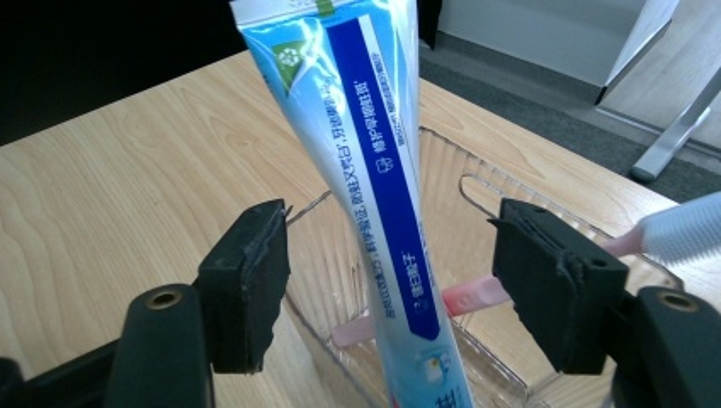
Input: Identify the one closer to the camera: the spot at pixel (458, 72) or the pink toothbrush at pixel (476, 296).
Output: the pink toothbrush at pixel (476, 296)
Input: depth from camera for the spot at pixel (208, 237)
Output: 27.3 cm
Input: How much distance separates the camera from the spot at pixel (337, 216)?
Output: 15.7 cm
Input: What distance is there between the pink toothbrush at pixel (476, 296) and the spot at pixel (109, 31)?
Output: 67.3 cm
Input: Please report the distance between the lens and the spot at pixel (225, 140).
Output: 34.9 cm
